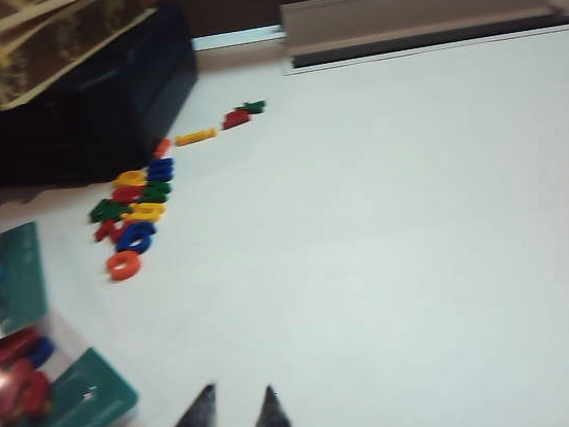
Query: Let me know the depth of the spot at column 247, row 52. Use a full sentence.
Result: Looking through the camera, the spot at column 247, row 52 is about 656mm away.
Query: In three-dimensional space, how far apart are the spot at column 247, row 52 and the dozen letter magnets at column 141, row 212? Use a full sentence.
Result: The direct distance between the spot at column 247, row 52 and the dozen letter magnets at column 141, row 212 works out to 369mm.
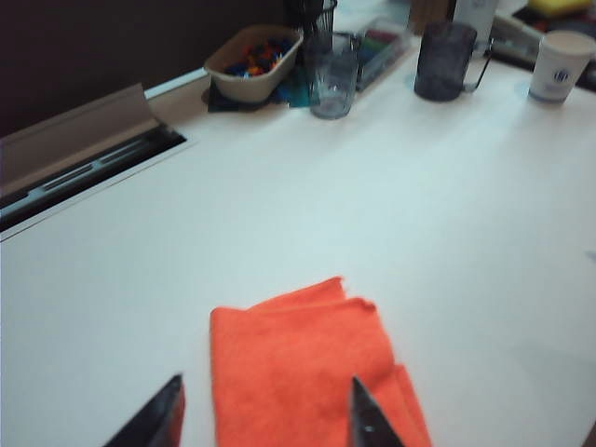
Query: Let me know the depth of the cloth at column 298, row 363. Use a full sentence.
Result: Looking through the camera, the cloth at column 298, row 363 is about 351mm away.
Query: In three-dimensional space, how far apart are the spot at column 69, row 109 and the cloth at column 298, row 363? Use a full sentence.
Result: The direct distance between the spot at column 69, row 109 and the cloth at column 298, row 363 works out to 481mm.
